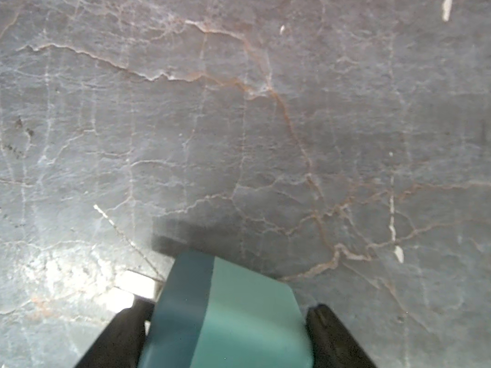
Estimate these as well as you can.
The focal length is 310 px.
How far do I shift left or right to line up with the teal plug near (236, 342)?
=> right: 0.003 meters
